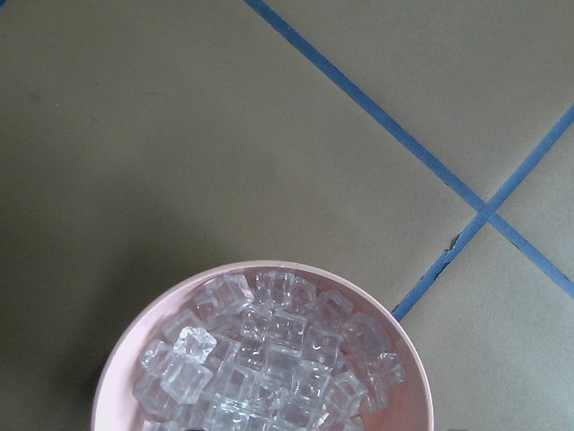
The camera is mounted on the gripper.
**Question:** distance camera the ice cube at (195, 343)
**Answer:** Maybe 277 millimetres.

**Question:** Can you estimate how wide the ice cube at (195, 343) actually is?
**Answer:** 24 millimetres wide.

